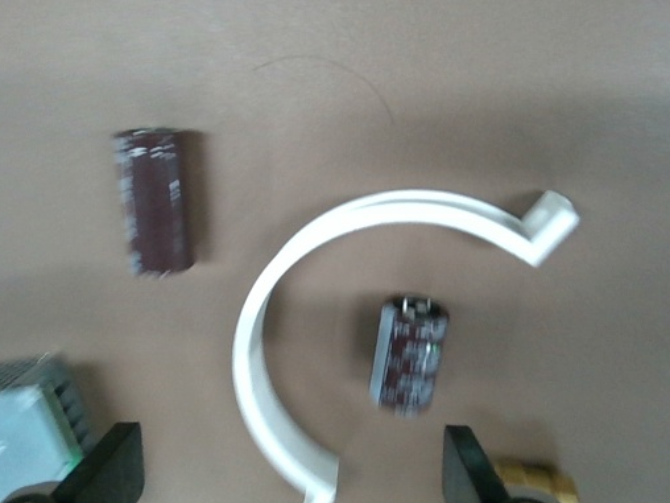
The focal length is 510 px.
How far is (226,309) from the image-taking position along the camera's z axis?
253mm

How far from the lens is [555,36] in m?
0.201

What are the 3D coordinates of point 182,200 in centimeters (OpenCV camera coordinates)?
(-6.7, -2.3, 22.5)

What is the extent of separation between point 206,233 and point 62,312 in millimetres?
94

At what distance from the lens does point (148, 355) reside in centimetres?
26.6

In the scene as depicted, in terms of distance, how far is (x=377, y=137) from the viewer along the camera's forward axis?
22.0 cm

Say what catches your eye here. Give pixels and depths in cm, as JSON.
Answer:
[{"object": "white C-shaped clip", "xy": [251, 357], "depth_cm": 24.1}]

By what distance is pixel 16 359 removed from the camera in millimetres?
276

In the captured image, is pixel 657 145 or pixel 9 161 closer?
pixel 657 145

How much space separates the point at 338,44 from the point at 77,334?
0.198m

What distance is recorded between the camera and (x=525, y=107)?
0.210 m

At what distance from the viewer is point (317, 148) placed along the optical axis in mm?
224

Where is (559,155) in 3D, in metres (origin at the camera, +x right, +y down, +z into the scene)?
(0.093, -0.040, 0.214)

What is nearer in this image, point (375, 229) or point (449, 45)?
point (449, 45)

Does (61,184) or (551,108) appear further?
(61,184)

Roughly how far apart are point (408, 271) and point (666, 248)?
0.362 feet

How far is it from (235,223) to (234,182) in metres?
0.019

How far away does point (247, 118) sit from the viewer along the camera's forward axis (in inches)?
8.80
